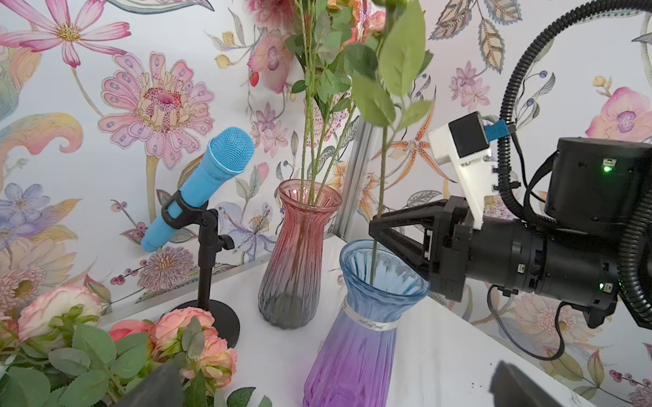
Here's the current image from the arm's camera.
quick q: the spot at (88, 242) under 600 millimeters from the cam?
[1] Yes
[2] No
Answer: [1] Yes
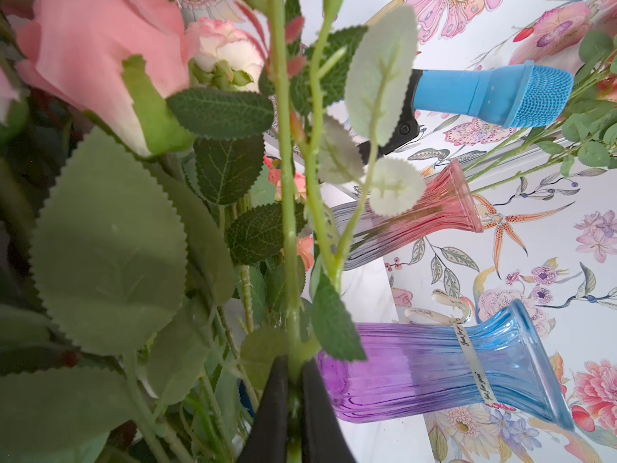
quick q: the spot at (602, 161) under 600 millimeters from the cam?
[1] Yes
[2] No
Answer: [1] Yes
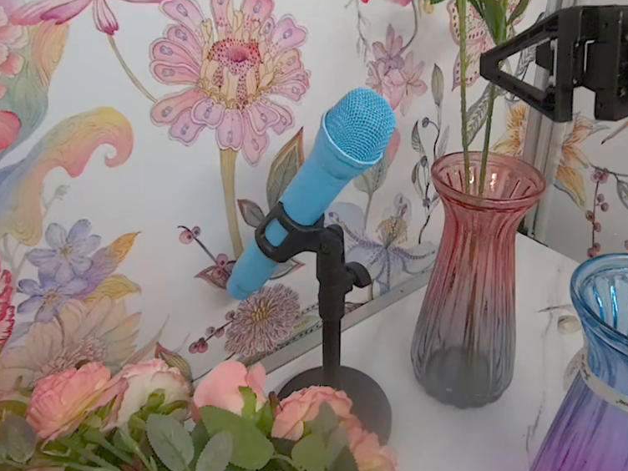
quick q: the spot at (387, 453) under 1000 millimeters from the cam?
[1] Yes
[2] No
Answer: [1] Yes
